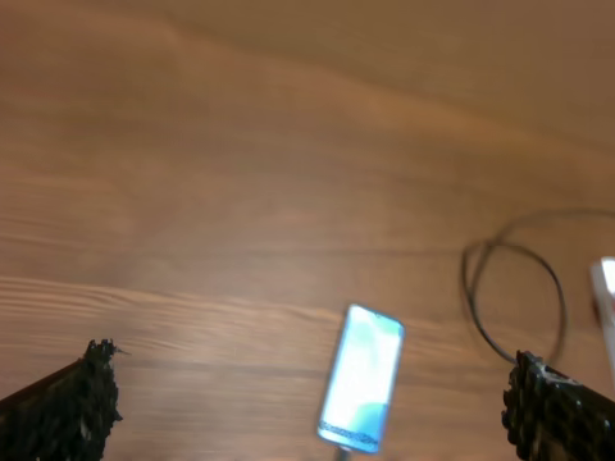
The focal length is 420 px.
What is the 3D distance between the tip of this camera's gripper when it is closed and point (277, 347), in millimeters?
403

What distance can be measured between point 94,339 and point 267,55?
44.8 centimetres

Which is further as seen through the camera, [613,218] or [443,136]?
[613,218]

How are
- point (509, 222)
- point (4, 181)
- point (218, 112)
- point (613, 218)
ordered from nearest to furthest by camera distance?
point (4, 181), point (218, 112), point (509, 222), point (613, 218)

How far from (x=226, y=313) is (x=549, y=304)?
0.488 meters

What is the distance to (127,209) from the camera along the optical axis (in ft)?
1.588

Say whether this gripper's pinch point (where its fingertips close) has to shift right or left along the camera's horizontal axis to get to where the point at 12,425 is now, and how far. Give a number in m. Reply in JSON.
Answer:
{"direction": "left", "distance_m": 0.049}

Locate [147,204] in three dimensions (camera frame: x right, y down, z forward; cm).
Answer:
(-18.7, -3.1, 49.4)

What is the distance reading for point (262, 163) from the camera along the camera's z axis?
558mm

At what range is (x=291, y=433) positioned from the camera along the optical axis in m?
0.457

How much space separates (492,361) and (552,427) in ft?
1.787

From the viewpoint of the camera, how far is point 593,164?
0.772 meters

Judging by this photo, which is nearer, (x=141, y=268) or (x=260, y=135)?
(x=141, y=268)

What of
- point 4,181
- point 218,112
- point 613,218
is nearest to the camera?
point 4,181

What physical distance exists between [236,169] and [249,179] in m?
0.021

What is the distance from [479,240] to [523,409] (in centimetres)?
57.9

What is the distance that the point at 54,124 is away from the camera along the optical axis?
0.492m

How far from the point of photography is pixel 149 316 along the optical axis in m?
0.453

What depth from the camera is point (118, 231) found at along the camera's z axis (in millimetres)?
473

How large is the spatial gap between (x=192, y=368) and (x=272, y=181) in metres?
0.249

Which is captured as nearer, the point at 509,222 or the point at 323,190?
the point at 323,190

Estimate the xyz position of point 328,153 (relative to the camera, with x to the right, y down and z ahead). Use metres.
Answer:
(0.030, -0.111, 0.596)

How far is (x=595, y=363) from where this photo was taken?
618mm

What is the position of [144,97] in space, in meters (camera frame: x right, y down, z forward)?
(-0.210, -0.170, 0.538)

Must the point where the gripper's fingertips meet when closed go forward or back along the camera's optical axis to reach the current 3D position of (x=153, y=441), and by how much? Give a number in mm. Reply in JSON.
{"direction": "forward", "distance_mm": 321}

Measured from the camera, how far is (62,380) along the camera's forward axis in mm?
79

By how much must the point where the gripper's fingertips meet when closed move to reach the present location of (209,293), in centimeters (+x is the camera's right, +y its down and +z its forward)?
(-11.4, 3.9, 38.5)
